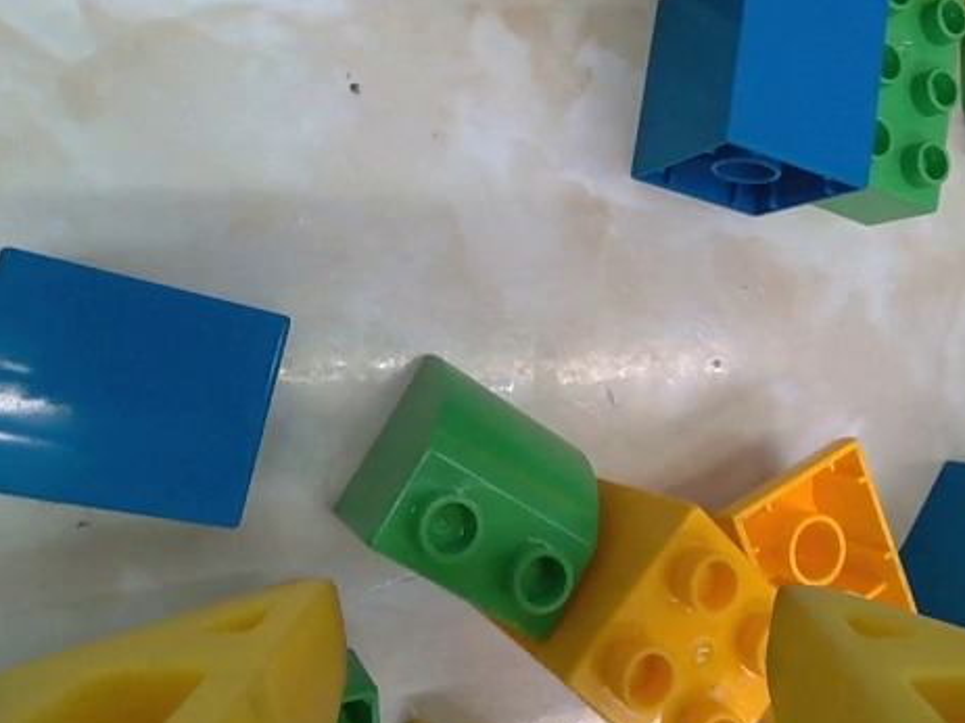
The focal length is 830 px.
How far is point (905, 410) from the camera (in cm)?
19.1
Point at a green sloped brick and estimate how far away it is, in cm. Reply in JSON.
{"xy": [466, 496], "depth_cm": 11.6}
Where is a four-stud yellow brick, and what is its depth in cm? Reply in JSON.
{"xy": [658, 632], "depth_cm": 11.8}
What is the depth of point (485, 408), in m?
0.131
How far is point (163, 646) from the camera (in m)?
0.074
